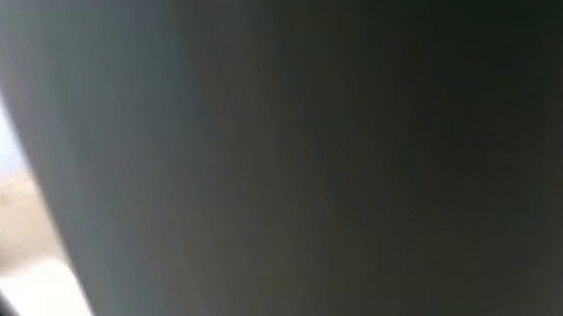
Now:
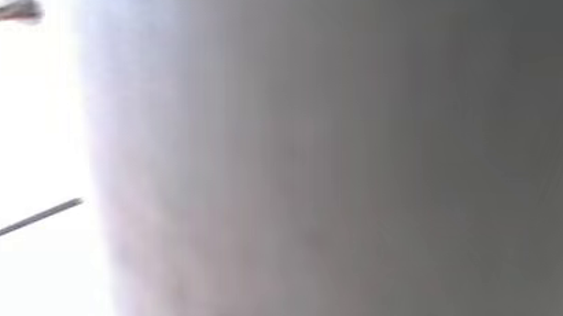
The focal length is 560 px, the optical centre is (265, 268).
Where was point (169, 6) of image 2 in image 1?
out of view
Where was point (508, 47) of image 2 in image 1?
out of view
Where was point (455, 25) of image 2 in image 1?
out of view
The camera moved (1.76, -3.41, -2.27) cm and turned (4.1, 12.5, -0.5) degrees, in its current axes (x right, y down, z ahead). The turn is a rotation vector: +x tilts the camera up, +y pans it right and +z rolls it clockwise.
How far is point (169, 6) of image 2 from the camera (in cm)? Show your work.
Same point in image 1: out of view, so can't triangulate
Depth ≈ 5.3 cm
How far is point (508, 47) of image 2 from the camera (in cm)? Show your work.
Same point in image 1: out of view, so can't triangulate
Depth ≈ 5.2 cm
